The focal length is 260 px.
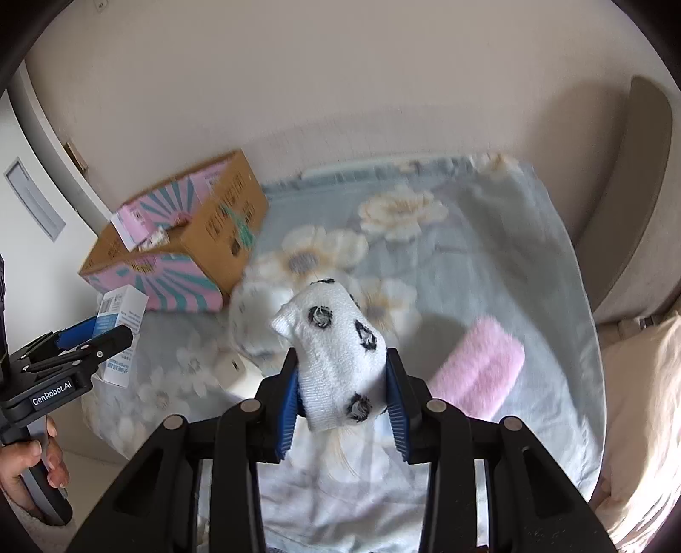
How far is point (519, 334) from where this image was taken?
0.174 m

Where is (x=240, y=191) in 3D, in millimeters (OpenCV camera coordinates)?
(-117, -115, 270)

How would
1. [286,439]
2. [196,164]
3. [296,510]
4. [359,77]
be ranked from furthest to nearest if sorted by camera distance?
1. [196,164]
2. [359,77]
3. [296,510]
4. [286,439]

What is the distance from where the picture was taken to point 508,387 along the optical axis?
131mm

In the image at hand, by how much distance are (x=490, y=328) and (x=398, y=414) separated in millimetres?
112

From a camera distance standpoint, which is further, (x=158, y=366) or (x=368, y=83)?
(x=158, y=366)

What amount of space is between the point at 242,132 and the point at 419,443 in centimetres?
34.9

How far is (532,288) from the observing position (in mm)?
191

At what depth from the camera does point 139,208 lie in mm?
343

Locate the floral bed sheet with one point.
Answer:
(490, 263)

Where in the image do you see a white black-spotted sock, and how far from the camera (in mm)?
[336, 353], 98 mm

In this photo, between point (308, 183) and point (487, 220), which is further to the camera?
point (308, 183)

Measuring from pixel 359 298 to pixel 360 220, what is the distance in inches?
4.09

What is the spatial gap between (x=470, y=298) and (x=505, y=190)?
0.131 m

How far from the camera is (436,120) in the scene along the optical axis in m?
0.236

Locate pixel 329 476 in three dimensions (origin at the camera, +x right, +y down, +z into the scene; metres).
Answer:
(-0.009, 0.133, 0.151)

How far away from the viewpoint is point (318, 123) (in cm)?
25.8

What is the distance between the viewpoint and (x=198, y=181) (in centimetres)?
29.9

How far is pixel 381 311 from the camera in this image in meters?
0.217
